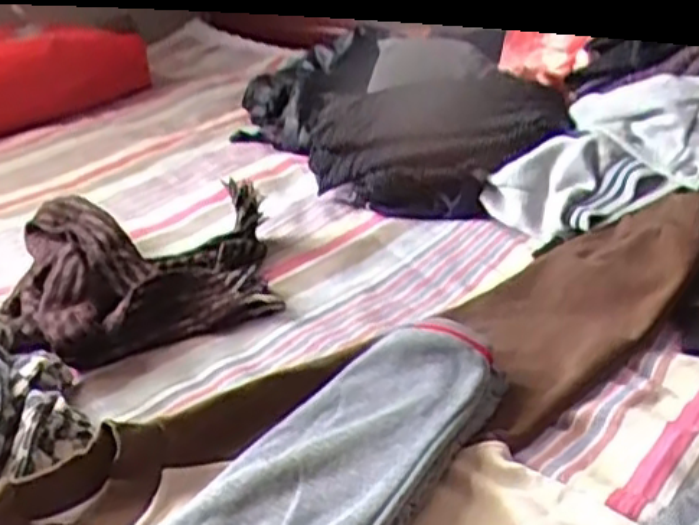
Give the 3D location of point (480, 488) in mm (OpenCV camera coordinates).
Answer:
(94, 161, 597)

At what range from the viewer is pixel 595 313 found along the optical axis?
2.655ft

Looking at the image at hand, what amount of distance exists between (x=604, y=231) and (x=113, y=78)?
0.85m

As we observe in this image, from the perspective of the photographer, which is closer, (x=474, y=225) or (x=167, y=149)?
(x=474, y=225)

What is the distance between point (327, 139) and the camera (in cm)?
103.4

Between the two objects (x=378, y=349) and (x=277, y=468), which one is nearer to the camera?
(x=277, y=468)

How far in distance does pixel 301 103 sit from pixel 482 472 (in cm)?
66.0

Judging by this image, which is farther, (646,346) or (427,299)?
(427,299)

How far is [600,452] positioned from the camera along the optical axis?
639mm

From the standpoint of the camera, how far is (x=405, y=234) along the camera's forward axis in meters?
1.00

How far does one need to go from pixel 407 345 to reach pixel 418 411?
0.07m

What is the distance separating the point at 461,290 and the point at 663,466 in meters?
0.32

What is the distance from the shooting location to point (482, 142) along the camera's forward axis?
1.17m

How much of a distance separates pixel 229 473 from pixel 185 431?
0.197ft

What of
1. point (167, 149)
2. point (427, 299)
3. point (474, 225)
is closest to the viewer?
point (427, 299)

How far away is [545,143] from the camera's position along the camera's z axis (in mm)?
996

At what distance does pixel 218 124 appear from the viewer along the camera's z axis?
51.90 inches

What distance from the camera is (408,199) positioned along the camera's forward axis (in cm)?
99.7

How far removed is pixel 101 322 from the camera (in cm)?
76.5

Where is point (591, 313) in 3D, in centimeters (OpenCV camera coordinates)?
(23.6, 5.0, 80.9)

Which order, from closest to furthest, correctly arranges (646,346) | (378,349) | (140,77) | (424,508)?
(424,508) → (378,349) → (646,346) → (140,77)

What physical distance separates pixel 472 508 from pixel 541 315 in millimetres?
272

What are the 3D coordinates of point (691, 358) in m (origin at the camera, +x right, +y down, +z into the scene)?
(0.307, 0.086, 0.744)
